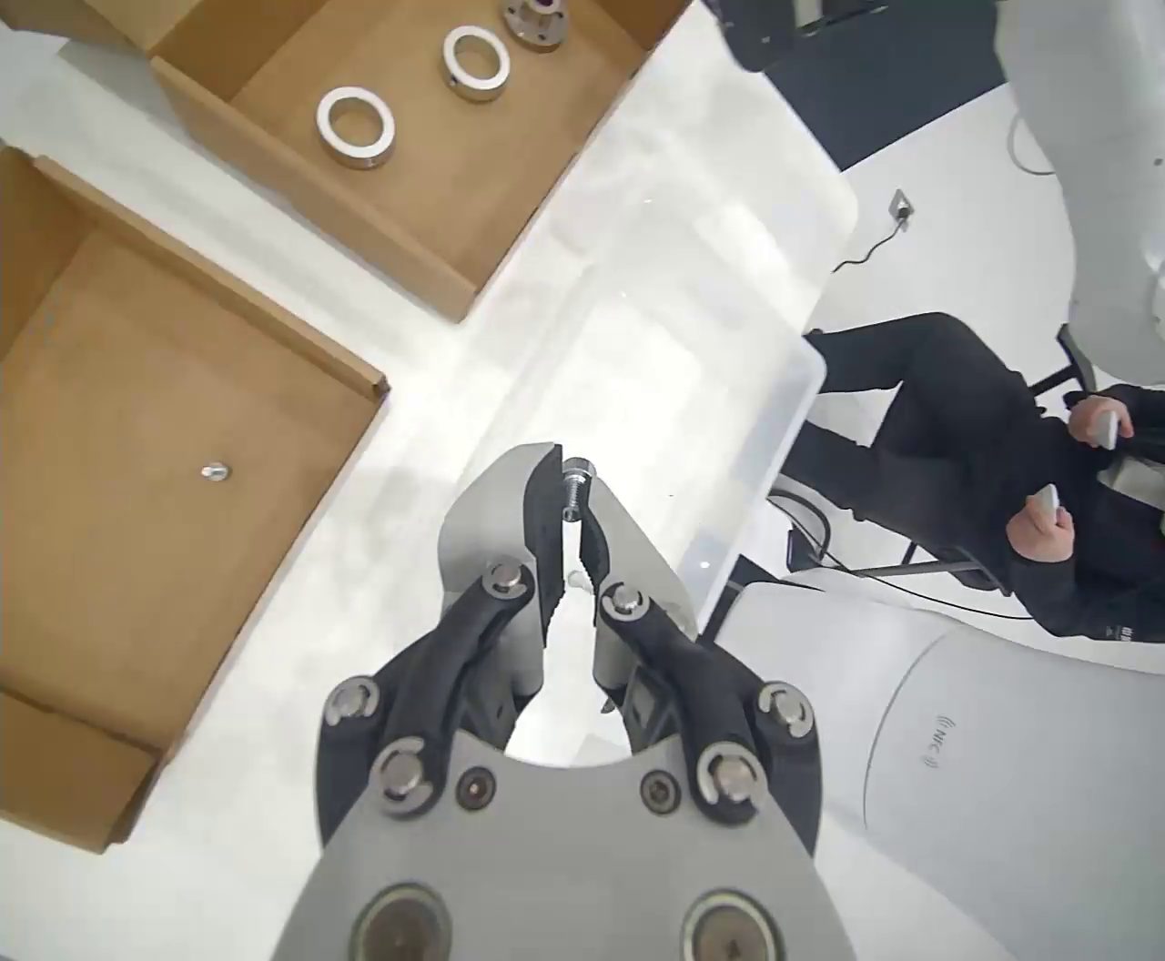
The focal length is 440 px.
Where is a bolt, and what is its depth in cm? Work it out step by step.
Position in the image: (576, 471)
Opposite edges: (578, 520), (579, 458)
Size in pixels = sqrt((579 - 578)^2 + (520 - 458)^2) = 62 px
True size: about 1.9 cm
Depth = focal length * true size / size in pixels = 440 * 1.9 / 62 = 13.5 cm
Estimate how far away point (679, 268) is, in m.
0.328
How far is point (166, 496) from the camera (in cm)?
26.9
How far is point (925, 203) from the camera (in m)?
1.608
